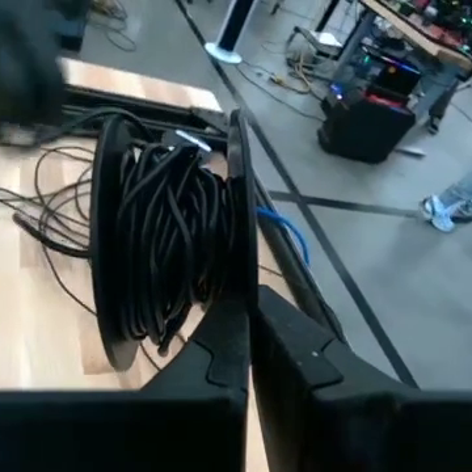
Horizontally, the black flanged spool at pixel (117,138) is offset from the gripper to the left.
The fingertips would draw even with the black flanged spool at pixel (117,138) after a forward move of 0.023 m.
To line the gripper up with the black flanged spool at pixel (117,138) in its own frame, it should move 0.035 m left and 0.039 m up.
